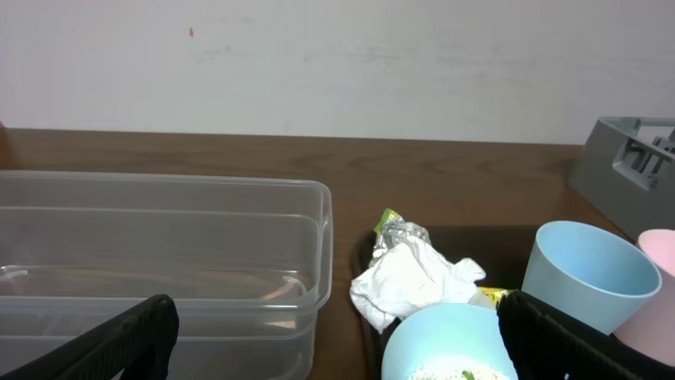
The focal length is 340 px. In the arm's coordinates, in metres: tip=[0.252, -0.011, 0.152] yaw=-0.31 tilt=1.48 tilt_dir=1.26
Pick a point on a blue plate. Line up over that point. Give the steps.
Blue plate: pixel (450, 328)
Going straight down, the gripper lands: below the image
Error right in the image: about 0.088 m
Error up in the image: about 0.092 m
Image right, in the arm's axes = (cos(yaw), sin(yaw)) = (cos(-0.31), sin(-0.31)) = (0.952, -0.305)
Image up, in the arm's axes = (-sin(yaw), cos(yaw)) = (0.305, 0.952)
Move = error right * image right + error up * image up = 0.088 * (0.952, -0.305) + 0.092 * (0.305, 0.952) = (0.112, 0.061) m
Goal = tip + move = (0.252, -0.011) + (0.112, 0.061) = (0.364, 0.050) m
Distance to move = sqrt(0.112^2 + 0.061^2) = 0.128 m
Lined up before moving (within 0.02 m)? 0.128 >= 0.02, so no
